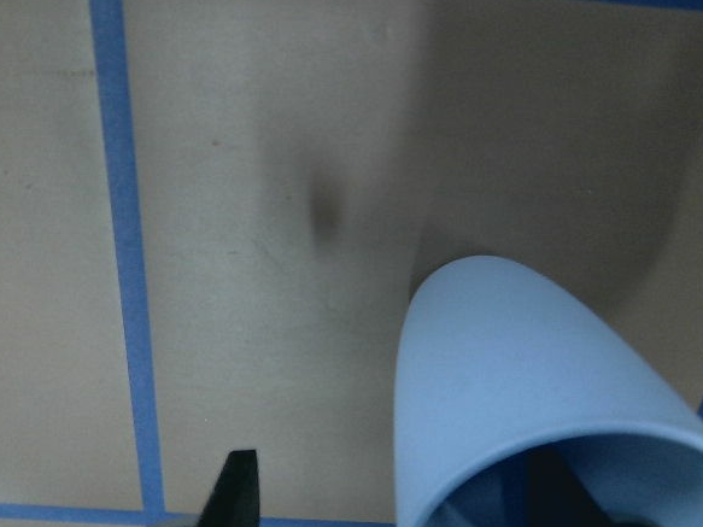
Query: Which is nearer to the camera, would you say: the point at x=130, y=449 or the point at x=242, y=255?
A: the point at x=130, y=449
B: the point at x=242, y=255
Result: B
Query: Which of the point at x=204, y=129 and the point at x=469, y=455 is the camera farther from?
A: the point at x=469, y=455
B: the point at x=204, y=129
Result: B
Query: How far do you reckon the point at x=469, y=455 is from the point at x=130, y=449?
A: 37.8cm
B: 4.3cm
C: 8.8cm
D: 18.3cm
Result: D
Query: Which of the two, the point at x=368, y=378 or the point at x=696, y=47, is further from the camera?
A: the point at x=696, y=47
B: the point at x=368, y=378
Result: B
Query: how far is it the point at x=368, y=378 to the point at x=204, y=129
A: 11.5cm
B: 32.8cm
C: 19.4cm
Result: A
